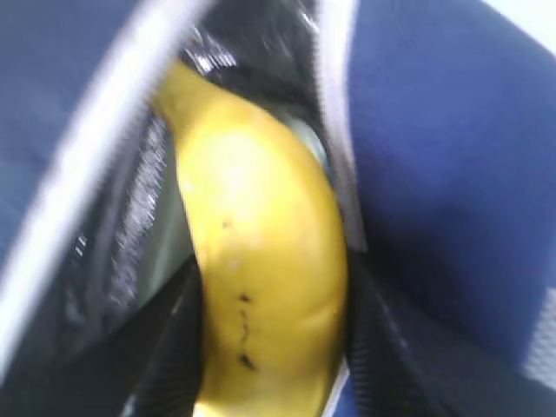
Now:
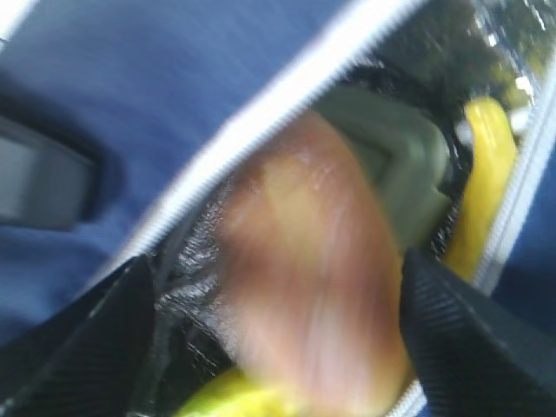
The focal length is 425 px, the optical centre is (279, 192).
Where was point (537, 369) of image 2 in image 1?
on the gripper
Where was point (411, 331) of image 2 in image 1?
on the gripper
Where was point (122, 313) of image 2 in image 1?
on the gripper
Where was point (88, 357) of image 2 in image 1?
on the gripper
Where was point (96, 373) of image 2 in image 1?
on the gripper
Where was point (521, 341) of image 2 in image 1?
on the gripper
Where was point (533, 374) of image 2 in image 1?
on the gripper
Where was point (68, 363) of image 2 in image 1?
on the gripper
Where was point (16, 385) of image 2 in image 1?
on the gripper
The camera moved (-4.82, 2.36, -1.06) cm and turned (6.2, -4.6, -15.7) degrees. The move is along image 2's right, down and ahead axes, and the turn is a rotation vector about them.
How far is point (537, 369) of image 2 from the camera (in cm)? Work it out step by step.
Same point in image 1: it moves with the camera, so can't triangulate
Depth ≈ 6.7 cm
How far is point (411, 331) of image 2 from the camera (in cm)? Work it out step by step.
Same point in image 1: it moves with the camera, so can't triangulate
Depth ≈ 11.2 cm
